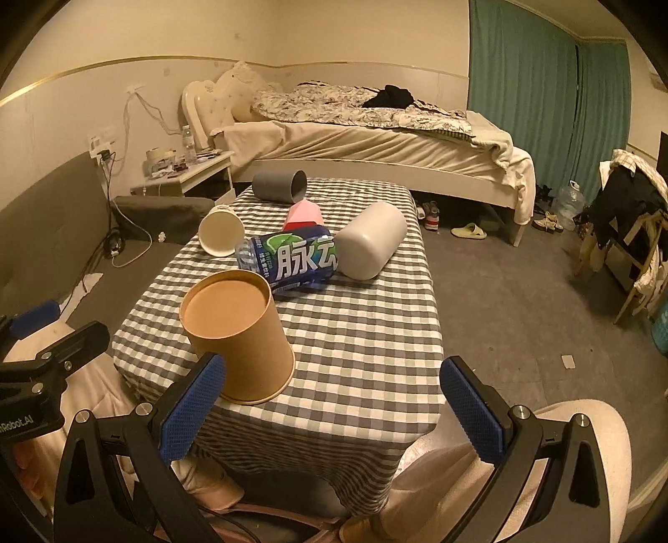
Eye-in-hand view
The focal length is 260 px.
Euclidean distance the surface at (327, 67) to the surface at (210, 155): 74.6 inches
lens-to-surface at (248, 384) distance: 7.2 inches
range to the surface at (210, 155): 44.2 inches
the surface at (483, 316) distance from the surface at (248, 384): 40.5 inches
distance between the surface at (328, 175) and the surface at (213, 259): 44.2 inches
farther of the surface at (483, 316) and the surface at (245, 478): the surface at (483, 316)
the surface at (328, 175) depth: 52.4 inches
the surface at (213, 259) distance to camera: 14.2 inches
